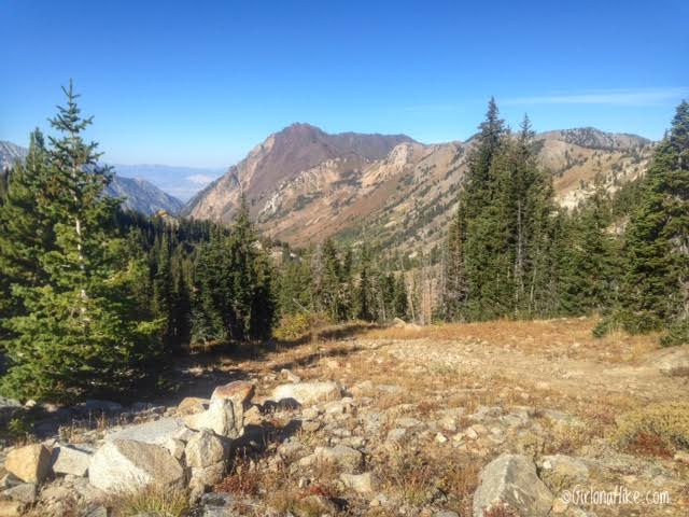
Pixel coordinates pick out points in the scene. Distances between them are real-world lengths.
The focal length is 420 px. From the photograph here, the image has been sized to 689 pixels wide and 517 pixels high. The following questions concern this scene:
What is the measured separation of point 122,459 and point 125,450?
0.13 meters

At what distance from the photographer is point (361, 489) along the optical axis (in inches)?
281

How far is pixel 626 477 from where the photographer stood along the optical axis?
713 centimetres

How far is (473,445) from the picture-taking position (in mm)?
9055

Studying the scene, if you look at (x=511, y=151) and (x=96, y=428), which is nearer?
(x=96, y=428)

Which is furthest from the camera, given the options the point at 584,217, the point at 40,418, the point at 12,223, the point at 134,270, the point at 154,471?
the point at 584,217

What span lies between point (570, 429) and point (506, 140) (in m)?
45.7

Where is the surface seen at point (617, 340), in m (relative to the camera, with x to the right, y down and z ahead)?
(14.05, 4.24, 21.50)

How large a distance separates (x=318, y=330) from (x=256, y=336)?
779 inches

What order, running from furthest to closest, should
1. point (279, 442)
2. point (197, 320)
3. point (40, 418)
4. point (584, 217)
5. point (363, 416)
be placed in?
point (197, 320)
point (584, 217)
point (40, 418)
point (363, 416)
point (279, 442)

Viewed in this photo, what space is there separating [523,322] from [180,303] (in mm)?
48909

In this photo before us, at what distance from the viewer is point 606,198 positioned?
139ft

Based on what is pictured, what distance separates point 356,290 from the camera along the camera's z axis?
7588cm

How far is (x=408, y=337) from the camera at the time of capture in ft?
99.0

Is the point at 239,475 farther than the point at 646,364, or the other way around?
the point at 646,364

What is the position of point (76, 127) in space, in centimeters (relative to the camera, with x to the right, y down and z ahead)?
(-1068, -522, 1667)

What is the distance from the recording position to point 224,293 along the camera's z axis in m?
51.2

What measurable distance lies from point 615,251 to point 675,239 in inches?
560

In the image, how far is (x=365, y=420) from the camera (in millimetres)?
10867

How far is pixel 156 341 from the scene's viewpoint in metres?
16.6

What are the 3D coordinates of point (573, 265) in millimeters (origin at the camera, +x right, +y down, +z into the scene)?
(23184, 709, 42312)

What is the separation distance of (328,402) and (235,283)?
39.9m

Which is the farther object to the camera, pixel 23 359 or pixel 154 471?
pixel 23 359
